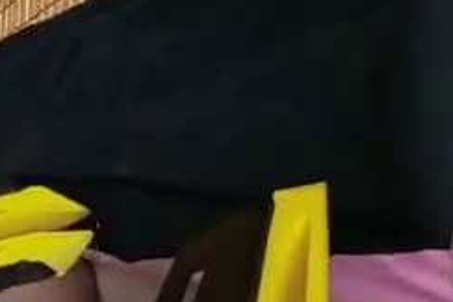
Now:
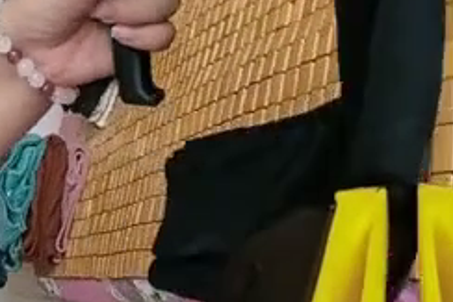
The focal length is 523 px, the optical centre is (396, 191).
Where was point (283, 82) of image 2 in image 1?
out of view
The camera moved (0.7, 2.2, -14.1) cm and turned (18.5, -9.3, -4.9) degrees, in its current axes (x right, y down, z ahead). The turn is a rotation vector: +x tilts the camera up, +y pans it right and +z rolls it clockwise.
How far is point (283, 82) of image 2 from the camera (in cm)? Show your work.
Same point in image 1: out of view, so can't triangulate
Estimated depth ≈ 59.9 cm
